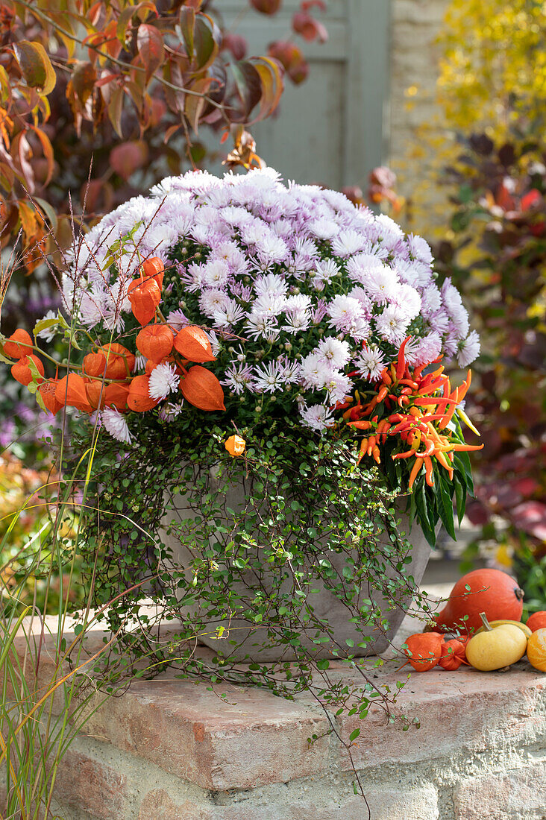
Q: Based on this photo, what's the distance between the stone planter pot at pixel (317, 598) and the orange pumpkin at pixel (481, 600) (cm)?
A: 21.2
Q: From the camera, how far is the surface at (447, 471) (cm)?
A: 130.2
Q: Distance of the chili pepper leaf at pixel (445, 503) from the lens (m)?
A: 1.285
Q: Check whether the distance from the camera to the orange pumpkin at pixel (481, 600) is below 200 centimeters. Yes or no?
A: Yes.
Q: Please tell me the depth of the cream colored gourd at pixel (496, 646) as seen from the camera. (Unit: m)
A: 1.305
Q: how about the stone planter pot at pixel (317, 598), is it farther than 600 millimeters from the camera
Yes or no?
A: Yes.
